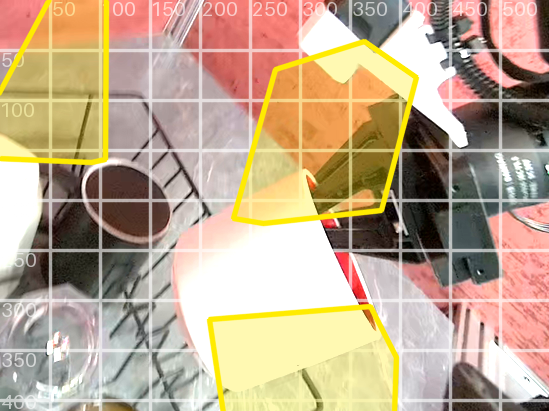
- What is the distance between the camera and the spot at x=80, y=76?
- In camera coordinates, the spot at x=80, y=76 has a depth of 58.8 centimetres.
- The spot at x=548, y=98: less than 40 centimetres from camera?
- yes
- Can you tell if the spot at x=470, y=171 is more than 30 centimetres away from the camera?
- no
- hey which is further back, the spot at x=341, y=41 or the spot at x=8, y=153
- Between the spot at x=341, y=41 and the spot at x=8, y=153, the one lying at greater depth is the spot at x=8, y=153.
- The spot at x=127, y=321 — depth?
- From where the picture was taken, the spot at x=127, y=321 is about 42.5 centimetres away.
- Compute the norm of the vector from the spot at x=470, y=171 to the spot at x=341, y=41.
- The 3D distance between the spot at x=470, y=171 and the spot at x=341, y=41 comes to 7.8 centimetres.
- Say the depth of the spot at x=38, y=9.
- The range from the camera to the spot at x=38, y=9 is 54.8 centimetres.
